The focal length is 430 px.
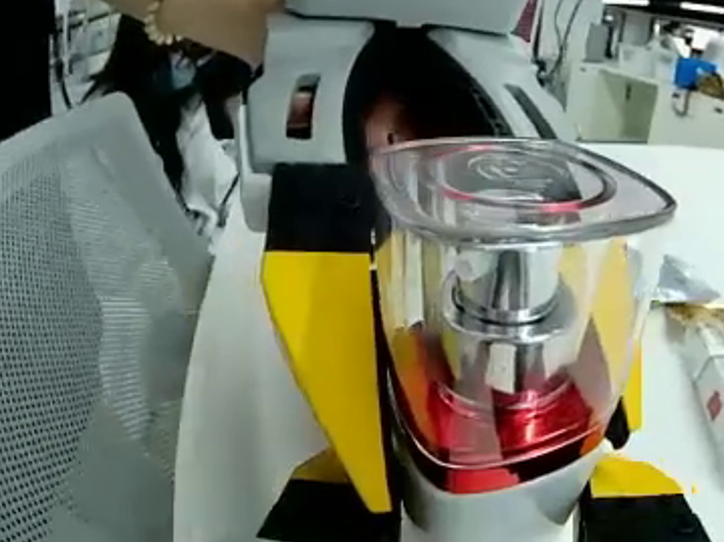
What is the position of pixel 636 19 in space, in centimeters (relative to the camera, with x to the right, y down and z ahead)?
(337.2, -342.1, 399.7)

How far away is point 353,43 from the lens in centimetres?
11.5

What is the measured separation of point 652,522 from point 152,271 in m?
0.348

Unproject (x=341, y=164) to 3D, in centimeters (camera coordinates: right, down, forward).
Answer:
(-0.5, -2.5, 9.8)

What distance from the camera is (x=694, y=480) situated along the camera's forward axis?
14.8cm

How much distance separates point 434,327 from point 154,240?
334 mm

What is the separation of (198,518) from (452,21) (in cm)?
23.6

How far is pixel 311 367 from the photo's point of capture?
8.3 centimetres

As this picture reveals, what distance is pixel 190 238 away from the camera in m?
0.377

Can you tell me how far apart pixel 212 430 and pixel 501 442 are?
0.674 ft

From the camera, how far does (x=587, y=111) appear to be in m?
3.263

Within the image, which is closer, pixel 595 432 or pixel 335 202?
pixel 595 432

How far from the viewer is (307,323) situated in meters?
0.085

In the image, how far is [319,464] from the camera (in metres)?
0.094

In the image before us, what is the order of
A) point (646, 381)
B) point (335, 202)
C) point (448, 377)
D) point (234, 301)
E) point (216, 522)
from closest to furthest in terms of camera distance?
point (448, 377)
point (335, 202)
point (216, 522)
point (646, 381)
point (234, 301)

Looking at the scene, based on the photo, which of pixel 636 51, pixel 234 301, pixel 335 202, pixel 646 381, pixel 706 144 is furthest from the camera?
pixel 636 51

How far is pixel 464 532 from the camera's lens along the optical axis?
0.234 feet

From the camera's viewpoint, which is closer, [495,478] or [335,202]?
[495,478]

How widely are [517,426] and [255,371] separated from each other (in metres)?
0.225

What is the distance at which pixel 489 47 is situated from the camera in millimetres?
119

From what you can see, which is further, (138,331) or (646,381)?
(138,331)

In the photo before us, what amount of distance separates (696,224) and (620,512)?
1.573 feet

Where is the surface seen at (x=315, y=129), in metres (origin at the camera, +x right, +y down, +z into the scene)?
(-0.013, -0.035, 0.102)
